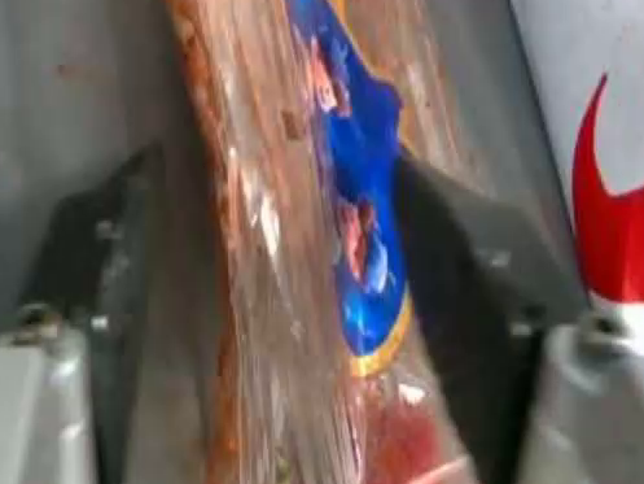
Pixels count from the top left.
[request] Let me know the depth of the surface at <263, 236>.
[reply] 114 millimeters.
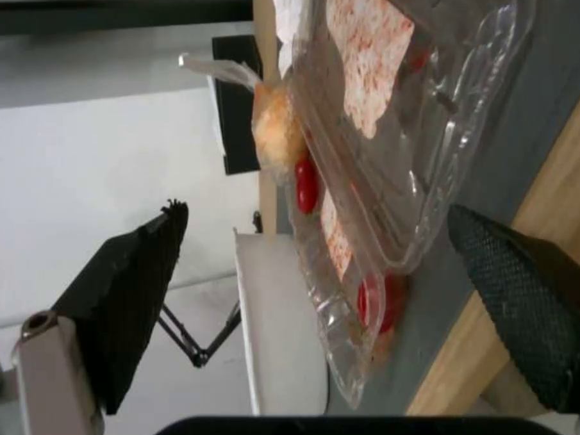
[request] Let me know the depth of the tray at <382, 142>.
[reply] 183 millimeters.
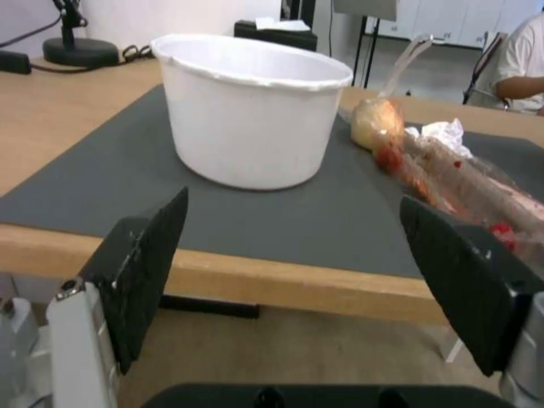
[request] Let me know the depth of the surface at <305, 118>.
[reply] 271 millimeters.
